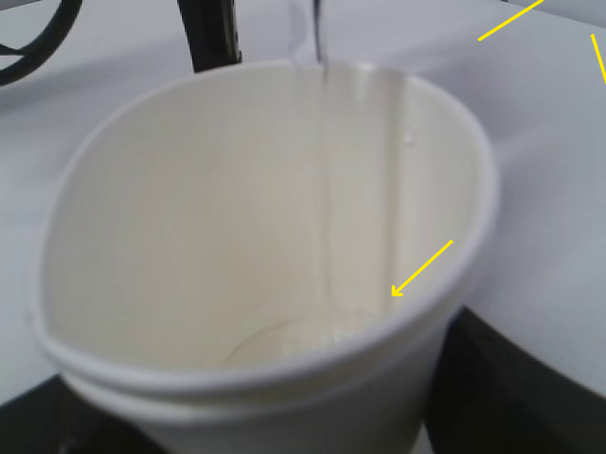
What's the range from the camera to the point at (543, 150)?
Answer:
24.0cm.
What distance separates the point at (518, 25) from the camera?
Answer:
37.2cm.
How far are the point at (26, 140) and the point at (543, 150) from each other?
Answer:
31.8cm.
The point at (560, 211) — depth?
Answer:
20.4cm.
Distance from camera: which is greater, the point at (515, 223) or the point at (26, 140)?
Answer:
The point at (26, 140).
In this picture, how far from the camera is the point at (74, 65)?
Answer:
41.9cm.
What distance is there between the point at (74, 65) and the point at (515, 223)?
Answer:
39.2cm.
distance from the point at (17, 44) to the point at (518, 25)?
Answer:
47.1cm.
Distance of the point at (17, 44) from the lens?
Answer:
47.2cm.
